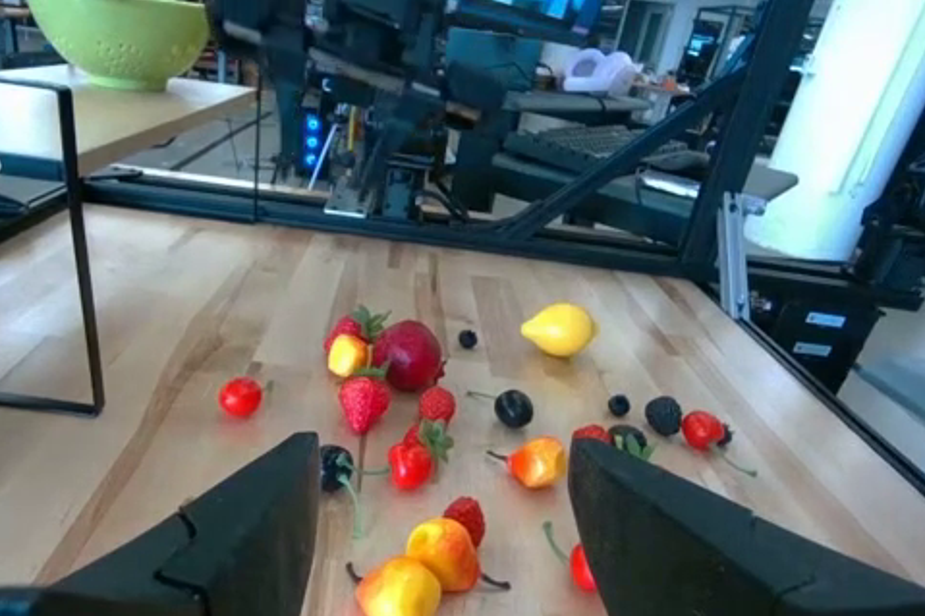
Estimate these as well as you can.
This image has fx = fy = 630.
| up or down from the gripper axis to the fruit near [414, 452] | down |
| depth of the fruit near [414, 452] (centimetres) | 35.8 |
